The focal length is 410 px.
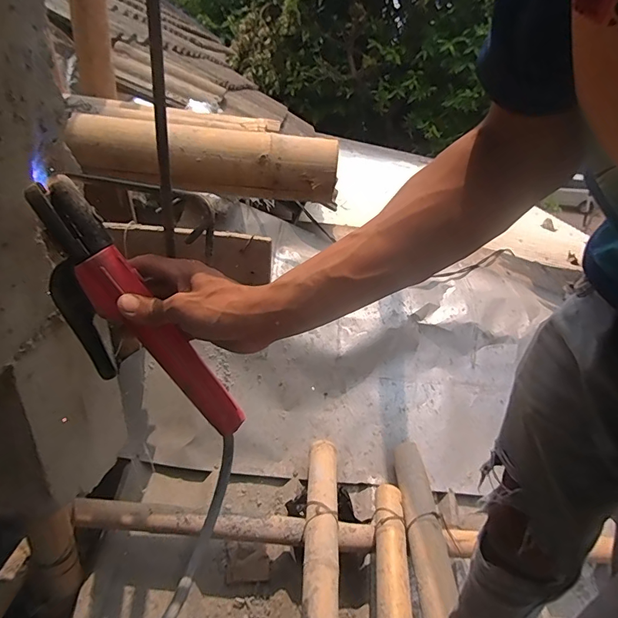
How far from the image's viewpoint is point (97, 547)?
3.840 feet

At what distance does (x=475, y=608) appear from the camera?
63.0 cm

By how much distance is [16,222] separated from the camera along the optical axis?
1.046 feet

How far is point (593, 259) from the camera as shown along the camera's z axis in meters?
0.403

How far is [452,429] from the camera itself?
4.760 ft

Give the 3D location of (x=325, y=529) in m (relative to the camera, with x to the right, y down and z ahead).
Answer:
(0.041, 0.561, 1.044)

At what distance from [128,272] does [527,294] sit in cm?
165.4

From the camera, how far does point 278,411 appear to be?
1391 millimetres

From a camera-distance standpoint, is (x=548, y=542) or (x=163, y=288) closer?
(x=163, y=288)

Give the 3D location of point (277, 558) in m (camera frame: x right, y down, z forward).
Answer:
(-0.092, 0.734, 1.205)

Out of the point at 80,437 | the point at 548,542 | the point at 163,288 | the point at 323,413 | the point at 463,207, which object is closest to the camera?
the point at 463,207

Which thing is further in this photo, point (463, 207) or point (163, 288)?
point (163, 288)

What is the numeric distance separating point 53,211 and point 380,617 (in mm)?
1039

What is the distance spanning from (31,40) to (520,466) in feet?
2.156

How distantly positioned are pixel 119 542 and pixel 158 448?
0.274 metres

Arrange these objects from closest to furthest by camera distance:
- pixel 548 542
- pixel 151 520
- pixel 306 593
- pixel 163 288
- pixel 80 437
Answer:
pixel 163 288 < pixel 80 437 < pixel 548 542 < pixel 306 593 < pixel 151 520

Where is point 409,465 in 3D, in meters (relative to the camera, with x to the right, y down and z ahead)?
(0.309, 0.483, 1.263)

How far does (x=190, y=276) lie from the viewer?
1.117 feet

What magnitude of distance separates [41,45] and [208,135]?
1.069 feet

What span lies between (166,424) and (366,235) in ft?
3.994

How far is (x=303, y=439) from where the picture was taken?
1.393 metres

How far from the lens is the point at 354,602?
1.202m
